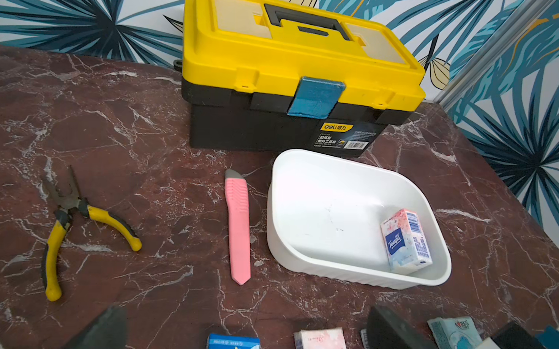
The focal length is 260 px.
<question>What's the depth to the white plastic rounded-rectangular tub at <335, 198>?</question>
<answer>44.3 cm.</answer>
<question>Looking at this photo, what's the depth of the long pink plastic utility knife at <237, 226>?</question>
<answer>34.3 cm.</answer>
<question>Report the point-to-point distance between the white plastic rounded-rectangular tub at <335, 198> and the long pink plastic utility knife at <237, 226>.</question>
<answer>18.2 cm.</answer>
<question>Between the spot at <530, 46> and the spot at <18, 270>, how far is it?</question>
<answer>102.9 cm.</answer>
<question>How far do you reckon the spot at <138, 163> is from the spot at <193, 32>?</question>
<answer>18.9 cm.</answer>
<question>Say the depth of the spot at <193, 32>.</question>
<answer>30.1 cm.</answer>
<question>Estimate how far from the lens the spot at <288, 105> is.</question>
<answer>35.8 cm.</answer>
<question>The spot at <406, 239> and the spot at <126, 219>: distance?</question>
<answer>38.2 cm.</answer>
